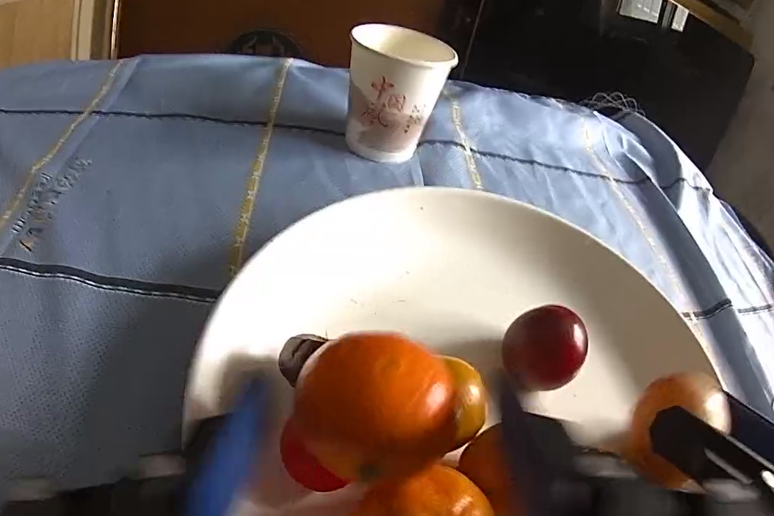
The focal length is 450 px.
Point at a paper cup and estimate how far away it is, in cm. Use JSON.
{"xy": [399, 70], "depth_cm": 26.0}
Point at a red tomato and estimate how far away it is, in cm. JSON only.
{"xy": [302, 464], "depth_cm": 13.5}
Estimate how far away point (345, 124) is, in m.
0.340
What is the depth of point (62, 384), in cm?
15.5
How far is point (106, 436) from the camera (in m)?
0.147
